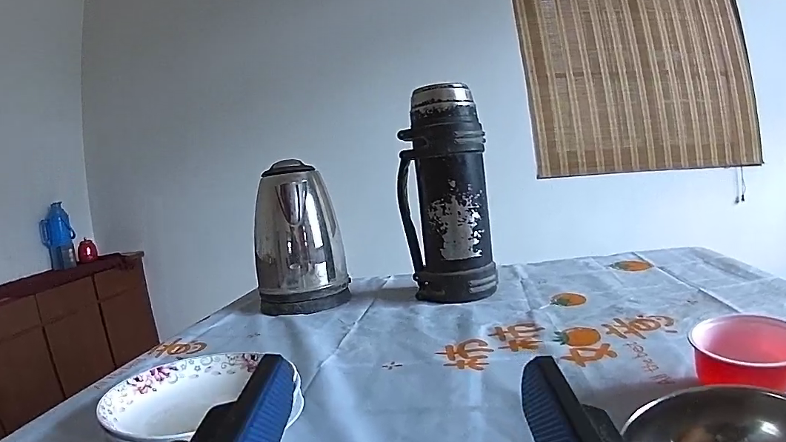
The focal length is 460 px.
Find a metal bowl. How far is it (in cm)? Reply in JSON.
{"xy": [723, 432], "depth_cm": 19.2}
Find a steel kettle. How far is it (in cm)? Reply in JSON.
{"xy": [303, 274], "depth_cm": 72.9}
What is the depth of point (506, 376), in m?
0.415
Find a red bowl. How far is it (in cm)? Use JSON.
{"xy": [739, 348], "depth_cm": 31.8}
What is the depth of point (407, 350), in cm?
51.4
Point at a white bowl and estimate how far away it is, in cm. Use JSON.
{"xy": [155, 408], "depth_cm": 35.5}
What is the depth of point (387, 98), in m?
1.951
